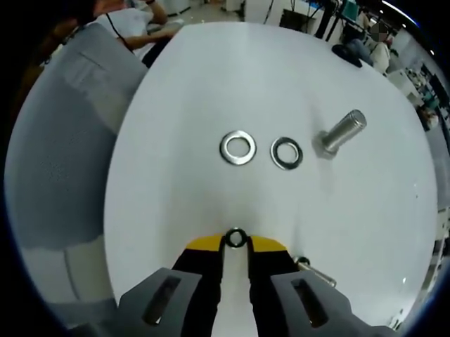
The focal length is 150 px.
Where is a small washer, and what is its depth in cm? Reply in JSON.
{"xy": [236, 135], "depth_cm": 14.7}
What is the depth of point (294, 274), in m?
0.058
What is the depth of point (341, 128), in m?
0.104
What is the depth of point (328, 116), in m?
0.159
